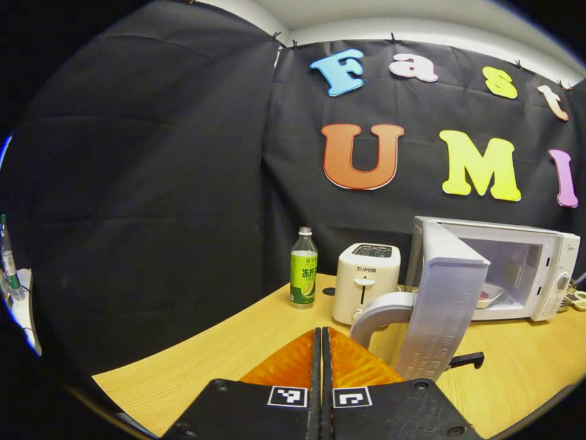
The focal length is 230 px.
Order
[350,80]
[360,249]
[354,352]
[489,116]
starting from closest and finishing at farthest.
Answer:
[354,352] < [360,249] < [489,116] < [350,80]

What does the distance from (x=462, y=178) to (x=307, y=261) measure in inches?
25.26

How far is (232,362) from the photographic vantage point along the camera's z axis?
0.261 meters

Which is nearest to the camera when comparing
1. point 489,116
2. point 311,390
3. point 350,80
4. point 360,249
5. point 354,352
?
point 311,390

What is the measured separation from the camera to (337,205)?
771 millimetres

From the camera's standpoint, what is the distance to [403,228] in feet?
2.236

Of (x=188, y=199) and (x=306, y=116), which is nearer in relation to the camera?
(x=188, y=199)

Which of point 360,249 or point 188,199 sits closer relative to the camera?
point 360,249

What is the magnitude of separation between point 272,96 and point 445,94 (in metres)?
0.746

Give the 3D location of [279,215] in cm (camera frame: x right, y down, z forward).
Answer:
(-5.5, -2.0, 86.0)

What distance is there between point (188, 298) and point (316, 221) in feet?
1.825

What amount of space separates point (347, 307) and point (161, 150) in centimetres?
70.7

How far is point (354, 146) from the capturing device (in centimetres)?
76.0

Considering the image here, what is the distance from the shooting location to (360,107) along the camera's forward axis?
2.493 feet

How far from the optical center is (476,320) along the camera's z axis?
0.312m

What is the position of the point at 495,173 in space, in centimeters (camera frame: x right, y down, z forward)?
(72.7, -21.3, 54.3)

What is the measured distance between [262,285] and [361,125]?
0.825 metres

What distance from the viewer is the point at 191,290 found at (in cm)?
66.6

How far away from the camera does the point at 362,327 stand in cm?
13.0

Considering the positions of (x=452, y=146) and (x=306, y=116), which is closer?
(x=452, y=146)

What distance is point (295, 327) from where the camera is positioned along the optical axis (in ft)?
1.250

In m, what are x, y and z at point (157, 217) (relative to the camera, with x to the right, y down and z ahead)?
(-0.418, -0.014, 0.591)

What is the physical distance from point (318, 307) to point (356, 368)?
41.6 centimetres
